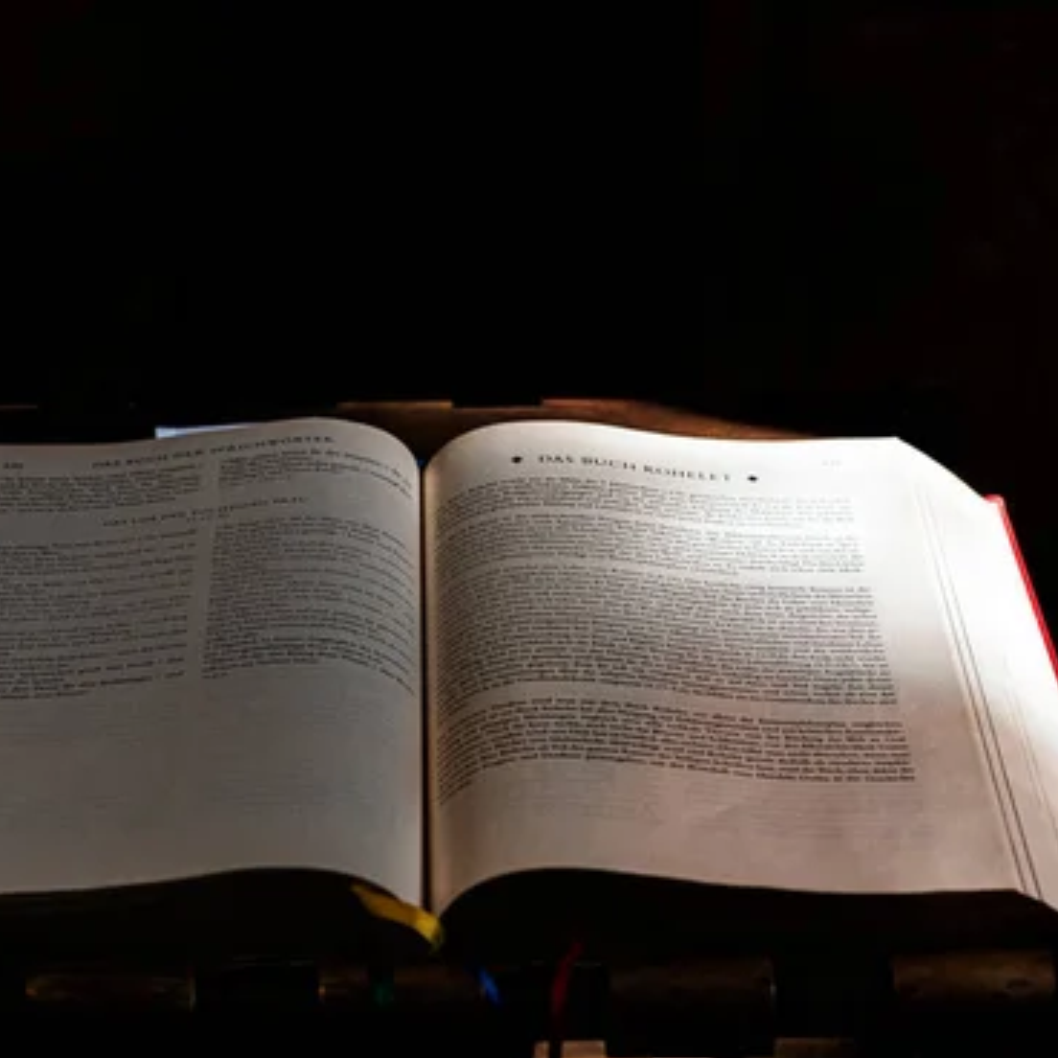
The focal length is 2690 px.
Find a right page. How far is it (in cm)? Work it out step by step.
Pixel: (708, 671)
Endpoints: (426, 585), (1030, 803)
Size in the image = √((1030 − 426)² + (803 − 585)²) = 642 px
Real size ≈ 21.2 cm
Depth = focal length × real size ÷ size in the image = 2690 × 21.2 ÷ 642 = 88.8 cm
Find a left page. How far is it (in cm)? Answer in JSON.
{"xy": [156, 668], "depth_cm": 88.9}
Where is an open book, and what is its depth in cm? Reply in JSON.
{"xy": [418, 685], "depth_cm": 89.7}
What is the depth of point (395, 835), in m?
0.839
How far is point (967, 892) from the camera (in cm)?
82.9
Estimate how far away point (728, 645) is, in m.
0.903
